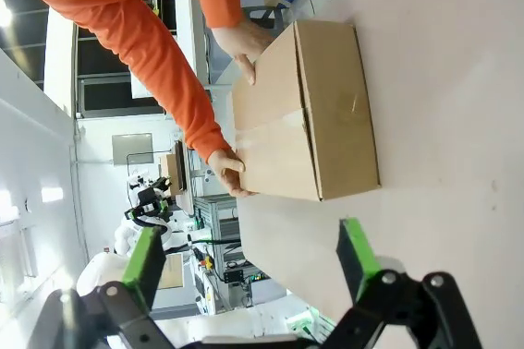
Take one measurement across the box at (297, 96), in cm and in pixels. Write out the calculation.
Real span: about 23.9 cm
Edge pixels: (288, 26), (312, 198)
Span in the image = sqrt((312 - 288)^2 + (198 - 26)^2) = 174 px
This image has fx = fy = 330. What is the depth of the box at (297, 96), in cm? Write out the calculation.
Depth = focal length * real span / span in the image = 330 * 23.9 / 174 = 45.3 cm
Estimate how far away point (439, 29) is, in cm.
31.6
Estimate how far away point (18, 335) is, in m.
2.205
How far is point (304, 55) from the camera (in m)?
0.430
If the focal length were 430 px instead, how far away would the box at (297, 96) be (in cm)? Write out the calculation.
Depth = focal length * real span / span in the image = 430 * 23.9 / 174 = 59.1 cm
